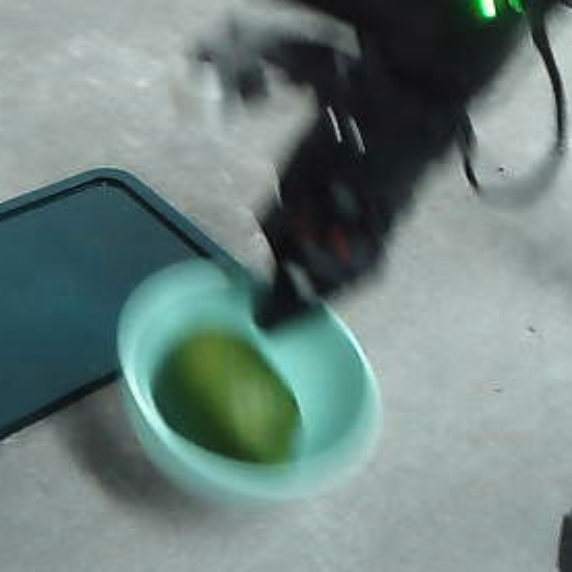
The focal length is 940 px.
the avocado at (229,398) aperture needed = 76 millimeters
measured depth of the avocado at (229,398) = 458 millimeters
